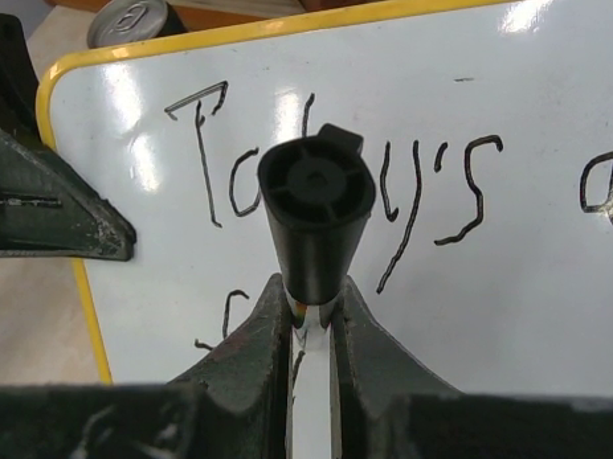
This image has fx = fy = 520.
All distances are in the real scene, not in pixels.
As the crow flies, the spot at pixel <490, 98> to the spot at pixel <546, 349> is 91 mm.
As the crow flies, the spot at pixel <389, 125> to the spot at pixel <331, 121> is 21 mm.
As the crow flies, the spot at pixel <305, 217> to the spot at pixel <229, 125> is 133 mm.
